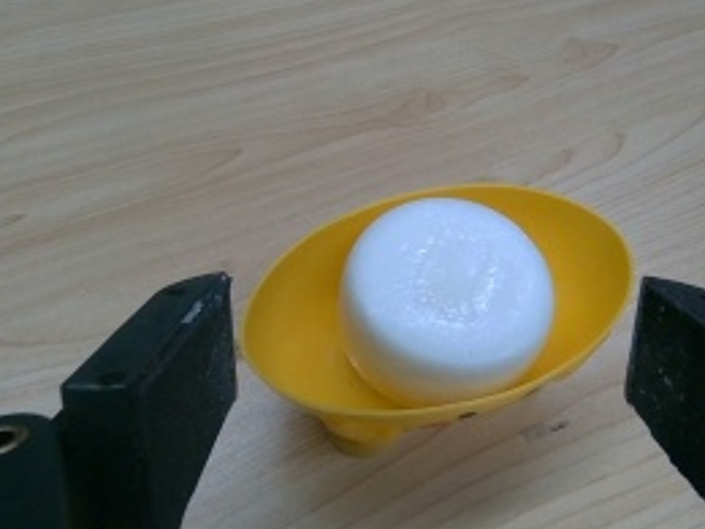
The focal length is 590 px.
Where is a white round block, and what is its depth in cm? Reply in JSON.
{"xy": [446, 297], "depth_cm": 16.9}
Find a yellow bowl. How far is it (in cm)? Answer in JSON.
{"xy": [578, 272], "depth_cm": 20.0}
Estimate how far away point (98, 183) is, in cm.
26.6
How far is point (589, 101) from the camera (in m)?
0.319
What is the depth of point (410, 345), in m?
0.162
